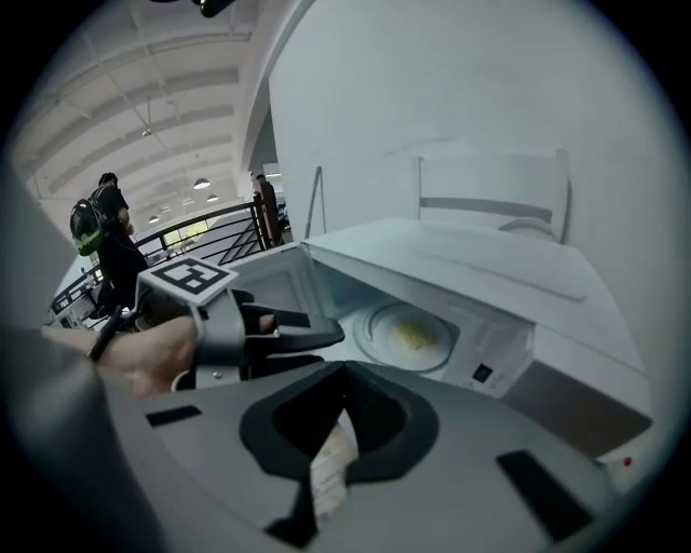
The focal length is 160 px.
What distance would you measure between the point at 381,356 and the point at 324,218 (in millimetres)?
779

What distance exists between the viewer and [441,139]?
292 millimetres

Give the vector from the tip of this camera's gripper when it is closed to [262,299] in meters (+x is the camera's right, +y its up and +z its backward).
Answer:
(-0.154, 0.013, -0.189)

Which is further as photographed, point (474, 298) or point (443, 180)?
point (443, 180)

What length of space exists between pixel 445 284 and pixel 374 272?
0.252 feet

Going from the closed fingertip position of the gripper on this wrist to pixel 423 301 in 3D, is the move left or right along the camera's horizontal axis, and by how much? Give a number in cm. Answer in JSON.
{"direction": "right", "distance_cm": 7.3}

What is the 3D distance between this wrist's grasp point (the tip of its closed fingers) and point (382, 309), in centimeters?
31.4

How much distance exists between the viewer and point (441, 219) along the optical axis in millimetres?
362

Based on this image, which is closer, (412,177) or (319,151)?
(412,177)

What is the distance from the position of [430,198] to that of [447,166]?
8.8cm

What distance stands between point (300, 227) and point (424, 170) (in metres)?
1.027

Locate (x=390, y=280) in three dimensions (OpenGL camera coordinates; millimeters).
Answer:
(44, -1, -158)

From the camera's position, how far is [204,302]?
0.089 meters

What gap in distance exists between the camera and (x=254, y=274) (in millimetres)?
267

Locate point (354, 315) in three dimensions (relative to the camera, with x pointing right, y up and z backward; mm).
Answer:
(22, -93, -402)

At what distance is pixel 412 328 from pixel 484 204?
0.308 meters

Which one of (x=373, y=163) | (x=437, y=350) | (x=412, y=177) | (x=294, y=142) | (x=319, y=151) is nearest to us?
(x=437, y=350)

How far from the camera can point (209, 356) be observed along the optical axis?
76mm

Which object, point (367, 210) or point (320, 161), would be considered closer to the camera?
point (367, 210)

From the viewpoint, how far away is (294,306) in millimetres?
339

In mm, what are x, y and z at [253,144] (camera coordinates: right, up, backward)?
(-1668, 2424, -2198)

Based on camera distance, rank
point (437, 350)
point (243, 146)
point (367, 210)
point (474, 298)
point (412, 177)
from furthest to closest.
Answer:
point (243, 146), point (367, 210), point (412, 177), point (437, 350), point (474, 298)

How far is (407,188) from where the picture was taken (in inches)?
16.68

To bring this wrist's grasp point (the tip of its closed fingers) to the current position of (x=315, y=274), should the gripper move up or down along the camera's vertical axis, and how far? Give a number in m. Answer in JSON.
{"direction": "up", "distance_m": 0.061}

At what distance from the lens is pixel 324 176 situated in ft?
2.397

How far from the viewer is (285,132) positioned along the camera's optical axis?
34.91 inches

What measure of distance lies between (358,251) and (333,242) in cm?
7.6
